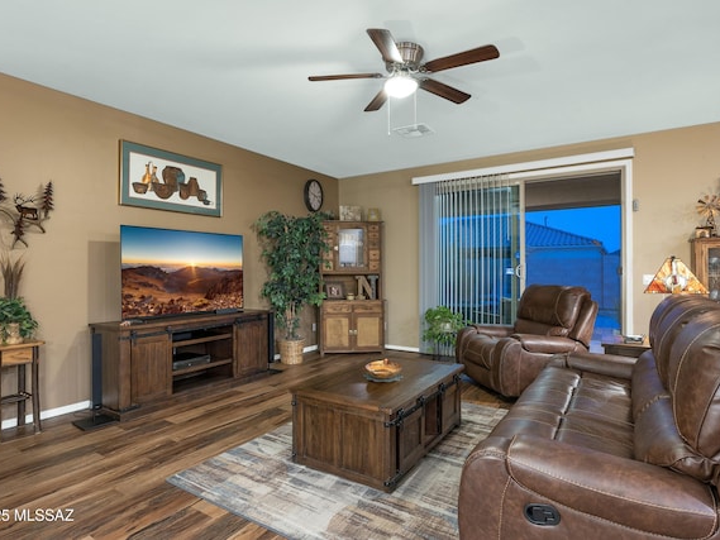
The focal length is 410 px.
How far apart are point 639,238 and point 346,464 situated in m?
4.09

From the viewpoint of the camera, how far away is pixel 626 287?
452 cm

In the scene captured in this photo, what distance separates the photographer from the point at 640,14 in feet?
7.87

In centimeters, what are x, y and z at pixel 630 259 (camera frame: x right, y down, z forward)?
(302, -11, 449)

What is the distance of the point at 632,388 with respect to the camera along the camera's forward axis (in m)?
2.24

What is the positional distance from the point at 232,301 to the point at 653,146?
4917 mm

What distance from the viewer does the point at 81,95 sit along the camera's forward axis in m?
3.54

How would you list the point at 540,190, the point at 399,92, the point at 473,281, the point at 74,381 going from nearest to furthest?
the point at 399,92 < the point at 74,381 < the point at 473,281 < the point at 540,190

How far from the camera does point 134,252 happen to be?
3.65 m

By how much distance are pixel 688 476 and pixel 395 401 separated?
4.45 ft

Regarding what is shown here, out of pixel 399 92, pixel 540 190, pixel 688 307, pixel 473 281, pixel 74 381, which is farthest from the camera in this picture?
pixel 540 190

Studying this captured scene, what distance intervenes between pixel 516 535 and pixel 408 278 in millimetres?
4851

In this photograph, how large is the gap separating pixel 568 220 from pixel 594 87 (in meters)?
4.65

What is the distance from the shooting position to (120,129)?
12.6ft

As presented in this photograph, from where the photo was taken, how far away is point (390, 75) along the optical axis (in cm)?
298

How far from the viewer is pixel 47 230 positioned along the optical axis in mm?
3399

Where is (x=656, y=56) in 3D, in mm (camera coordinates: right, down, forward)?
(2107, -1521, 2865)

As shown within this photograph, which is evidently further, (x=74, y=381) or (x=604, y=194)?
(x=604, y=194)

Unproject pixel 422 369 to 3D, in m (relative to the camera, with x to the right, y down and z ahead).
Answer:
(0.45, 0.72, 2.95)

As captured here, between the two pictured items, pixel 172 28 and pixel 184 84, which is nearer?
pixel 172 28

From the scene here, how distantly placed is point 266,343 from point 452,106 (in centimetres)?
315

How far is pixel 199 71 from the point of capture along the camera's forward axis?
3127mm
